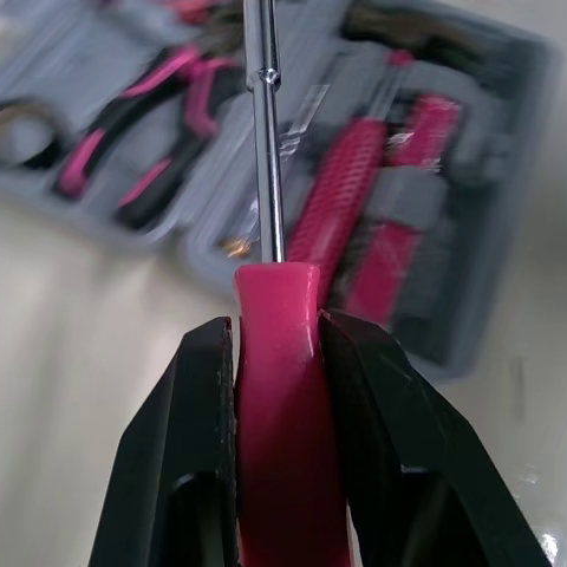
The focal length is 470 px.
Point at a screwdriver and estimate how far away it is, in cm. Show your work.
Position in the image: (351, 164)
Edge pixels: (322, 161), (373, 182)
Size in pixels = sqrt((373 - 322)^2 + (182 - 161)^2) = 55 px
Real size: about 2.4 cm
Distance from the camera = focal length * real size / size in pixels = 470 * 2.4 / 55 = 20.5 cm
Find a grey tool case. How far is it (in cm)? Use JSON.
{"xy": [83, 52], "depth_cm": 23.1}
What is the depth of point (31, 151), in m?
0.20
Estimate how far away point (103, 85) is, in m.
0.22
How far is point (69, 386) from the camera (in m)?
0.18
